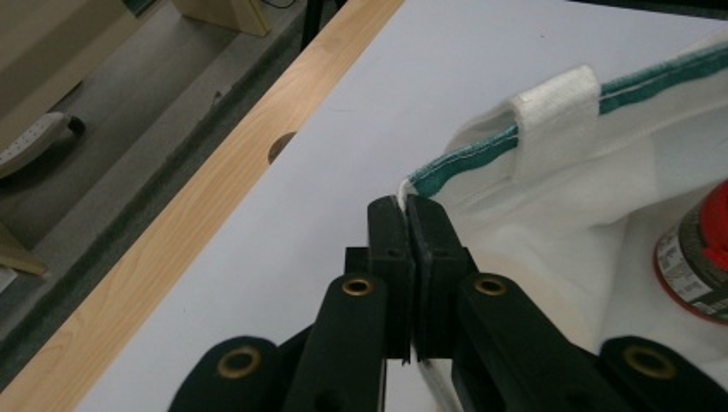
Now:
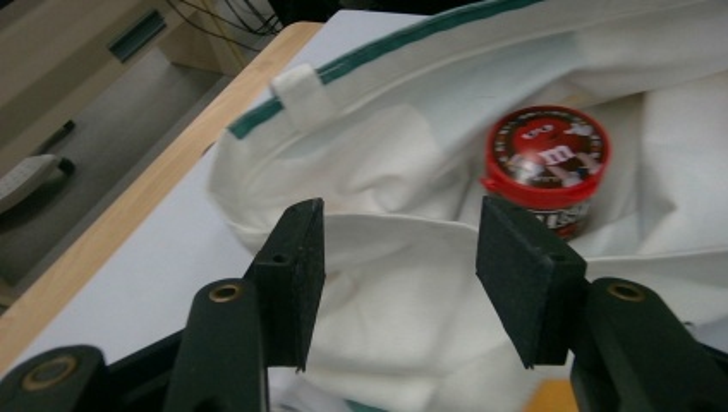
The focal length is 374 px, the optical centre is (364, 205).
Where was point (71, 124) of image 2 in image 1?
[81, 82]
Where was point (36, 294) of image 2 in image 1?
[95, 305]
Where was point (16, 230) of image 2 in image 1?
[28, 192]
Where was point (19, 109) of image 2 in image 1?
[30, 65]
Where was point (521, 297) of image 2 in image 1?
on the gripper
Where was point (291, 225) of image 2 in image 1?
on the gripper
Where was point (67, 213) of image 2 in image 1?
[81, 176]
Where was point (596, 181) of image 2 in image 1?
out of view
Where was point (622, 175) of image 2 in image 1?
out of view
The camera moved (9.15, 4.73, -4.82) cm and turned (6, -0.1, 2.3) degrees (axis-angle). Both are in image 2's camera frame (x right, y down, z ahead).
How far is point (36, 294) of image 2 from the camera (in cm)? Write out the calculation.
Match in image 1: (95, 305)
Lens distortion: small
Corrected for the turn = (95, 305) rotated by (-6, 0.1, -2.3) degrees = (91, 359)
Disparity in y = 359 - 294 = 65 px
Pixels from centre = 359 - 205 = 154 px
Depth = (focal length * move down - pixels from centre * move ahead) / disparity = (374 * 4.73 - 154 * (-4.82)) / 65 = (1769.02 - (-742.28)) / 65 = 2511.3 / 65 = 38.6 cm
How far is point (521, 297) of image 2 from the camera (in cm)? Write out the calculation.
Match in image 1: it moves with the camera, so can't triangulate
Depth: about 7.9 cm
